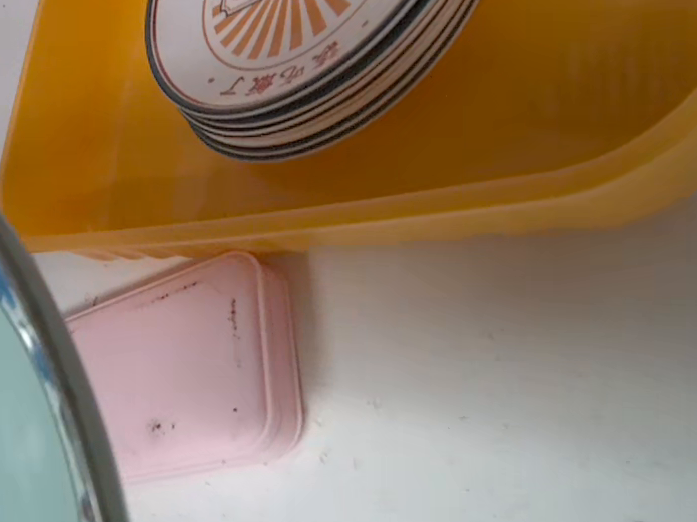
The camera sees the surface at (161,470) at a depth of 303 mm.
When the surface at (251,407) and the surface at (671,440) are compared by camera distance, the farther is the surface at (251,407).
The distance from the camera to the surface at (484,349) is 279 mm.
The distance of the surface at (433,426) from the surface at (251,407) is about 69 mm.
